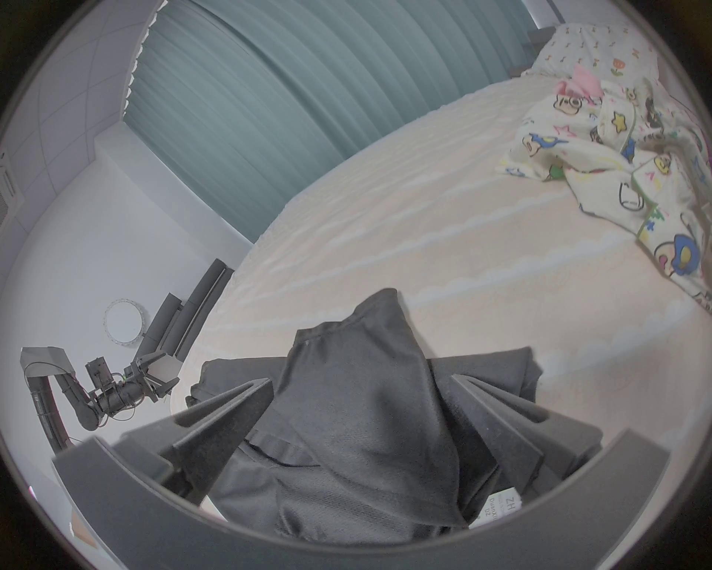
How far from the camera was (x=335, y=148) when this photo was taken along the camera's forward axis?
4.106 feet

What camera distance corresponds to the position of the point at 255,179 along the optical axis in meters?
1.60

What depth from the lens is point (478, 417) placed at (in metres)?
0.06

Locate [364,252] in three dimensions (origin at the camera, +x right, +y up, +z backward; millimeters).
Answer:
(13, 46, -271)

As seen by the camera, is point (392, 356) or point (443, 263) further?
point (443, 263)

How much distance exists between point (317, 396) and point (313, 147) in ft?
5.36

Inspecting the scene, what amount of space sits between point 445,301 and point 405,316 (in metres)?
0.04

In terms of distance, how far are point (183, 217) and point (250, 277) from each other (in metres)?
2.10

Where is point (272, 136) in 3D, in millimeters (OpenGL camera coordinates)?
(-670, 1193, -1234)

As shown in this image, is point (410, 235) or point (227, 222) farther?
point (227, 222)

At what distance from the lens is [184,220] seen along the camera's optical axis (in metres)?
1.70

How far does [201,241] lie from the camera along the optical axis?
186.1cm

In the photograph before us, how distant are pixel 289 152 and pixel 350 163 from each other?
858 millimetres

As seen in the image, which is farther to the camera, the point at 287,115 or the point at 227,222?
the point at 227,222

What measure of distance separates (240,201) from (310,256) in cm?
206.7

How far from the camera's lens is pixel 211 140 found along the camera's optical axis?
1.26 m

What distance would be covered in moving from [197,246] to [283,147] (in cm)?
155.2

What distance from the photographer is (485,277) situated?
139 mm

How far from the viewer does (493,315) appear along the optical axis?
119 millimetres

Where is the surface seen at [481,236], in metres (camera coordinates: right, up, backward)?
(0.122, 0.046, -0.162)

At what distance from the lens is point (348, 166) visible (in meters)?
0.81

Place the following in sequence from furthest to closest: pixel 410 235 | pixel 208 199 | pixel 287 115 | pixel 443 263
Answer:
pixel 208 199 > pixel 287 115 > pixel 410 235 > pixel 443 263

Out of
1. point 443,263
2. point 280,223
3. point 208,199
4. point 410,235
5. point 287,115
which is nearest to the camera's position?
point 443,263
